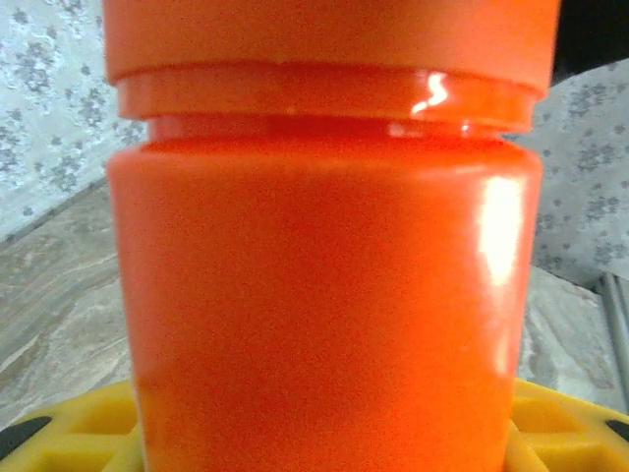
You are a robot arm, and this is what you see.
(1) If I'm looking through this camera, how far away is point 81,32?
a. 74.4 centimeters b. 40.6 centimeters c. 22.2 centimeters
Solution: b
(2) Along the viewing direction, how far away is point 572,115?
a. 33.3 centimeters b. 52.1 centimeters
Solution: b
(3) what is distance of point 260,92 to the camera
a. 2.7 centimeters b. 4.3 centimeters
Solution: b
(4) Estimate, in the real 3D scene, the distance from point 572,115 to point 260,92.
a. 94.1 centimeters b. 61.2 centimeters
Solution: b
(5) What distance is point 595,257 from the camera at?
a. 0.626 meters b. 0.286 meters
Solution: a
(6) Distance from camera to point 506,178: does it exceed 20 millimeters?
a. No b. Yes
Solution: b
